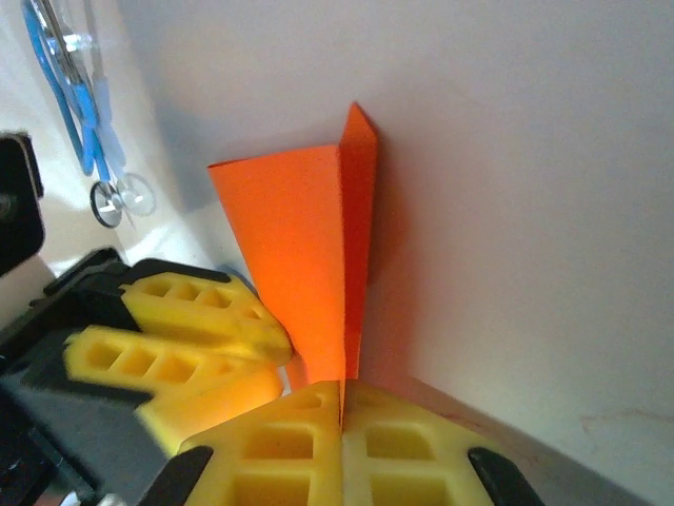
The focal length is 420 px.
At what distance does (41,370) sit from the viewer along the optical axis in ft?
0.388

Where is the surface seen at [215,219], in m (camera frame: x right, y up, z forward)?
(-0.049, 0.014, 0.168)

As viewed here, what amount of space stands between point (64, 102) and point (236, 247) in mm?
426

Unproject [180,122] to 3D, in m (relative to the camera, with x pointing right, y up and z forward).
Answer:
(-0.058, 0.049, 0.153)

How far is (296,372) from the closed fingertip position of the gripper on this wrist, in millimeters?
50

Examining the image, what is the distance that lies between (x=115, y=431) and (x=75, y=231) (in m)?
0.633

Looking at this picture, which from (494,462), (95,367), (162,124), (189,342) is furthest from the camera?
(162,124)

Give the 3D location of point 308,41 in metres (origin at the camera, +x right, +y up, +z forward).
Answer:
(-0.005, 0.038, 0.074)

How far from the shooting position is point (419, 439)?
0.233 ft

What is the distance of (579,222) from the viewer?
1.87 inches

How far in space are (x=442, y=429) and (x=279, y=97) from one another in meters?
0.073

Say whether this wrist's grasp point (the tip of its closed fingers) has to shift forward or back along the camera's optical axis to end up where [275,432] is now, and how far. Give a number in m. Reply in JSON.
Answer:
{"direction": "back", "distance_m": 0.022}

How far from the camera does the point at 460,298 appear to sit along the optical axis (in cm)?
6.9

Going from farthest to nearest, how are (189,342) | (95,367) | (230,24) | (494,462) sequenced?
(189,342)
(95,367)
(230,24)
(494,462)

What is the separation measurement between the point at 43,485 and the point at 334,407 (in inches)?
4.91

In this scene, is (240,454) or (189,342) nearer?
(240,454)

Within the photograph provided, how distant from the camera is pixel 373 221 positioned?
80mm

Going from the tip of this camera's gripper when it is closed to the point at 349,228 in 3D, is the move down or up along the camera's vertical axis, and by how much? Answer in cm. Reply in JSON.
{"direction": "up", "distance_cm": 3.8}

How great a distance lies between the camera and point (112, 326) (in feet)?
0.518

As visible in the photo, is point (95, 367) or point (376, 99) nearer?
point (376, 99)

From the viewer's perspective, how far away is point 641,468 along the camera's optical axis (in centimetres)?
5.3

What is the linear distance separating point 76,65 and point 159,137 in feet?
0.524

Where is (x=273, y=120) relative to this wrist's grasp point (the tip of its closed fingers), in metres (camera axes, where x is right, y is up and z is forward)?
(-0.016, 0.064, 0.002)

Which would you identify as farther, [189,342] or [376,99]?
[189,342]

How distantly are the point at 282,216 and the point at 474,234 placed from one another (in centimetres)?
5.1

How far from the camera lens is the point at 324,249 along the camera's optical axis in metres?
0.090

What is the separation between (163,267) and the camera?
0.548ft
